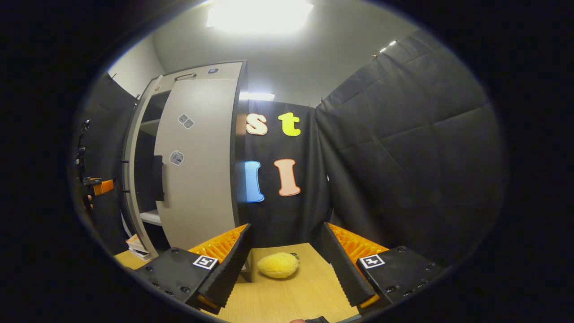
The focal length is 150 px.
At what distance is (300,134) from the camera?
1101 millimetres

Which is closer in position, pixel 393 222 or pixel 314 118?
pixel 393 222

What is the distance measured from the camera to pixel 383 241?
53.9cm

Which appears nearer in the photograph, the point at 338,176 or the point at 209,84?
the point at 209,84

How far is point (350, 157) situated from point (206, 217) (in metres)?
0.795

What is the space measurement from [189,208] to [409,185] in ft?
2.644

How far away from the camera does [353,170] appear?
30.98 inches

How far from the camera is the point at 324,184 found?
1006 millimetres

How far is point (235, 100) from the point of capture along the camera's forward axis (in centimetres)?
39.5

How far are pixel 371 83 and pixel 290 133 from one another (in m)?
0.710

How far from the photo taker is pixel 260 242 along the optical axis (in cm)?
87.6

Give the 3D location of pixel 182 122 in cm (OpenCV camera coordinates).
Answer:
(-33.0, -15.1, 34.3)

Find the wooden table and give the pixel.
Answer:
[291,300]

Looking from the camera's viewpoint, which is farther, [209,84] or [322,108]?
[322,108]

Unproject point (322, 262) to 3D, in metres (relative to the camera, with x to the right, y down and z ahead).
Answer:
(0.166, 0.527, 0.520)

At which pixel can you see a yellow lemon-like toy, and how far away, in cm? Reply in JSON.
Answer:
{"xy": [278, 265], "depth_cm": 44.1}

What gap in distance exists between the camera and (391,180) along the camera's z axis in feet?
1.749

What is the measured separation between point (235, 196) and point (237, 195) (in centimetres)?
1.8

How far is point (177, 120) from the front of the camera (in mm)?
338
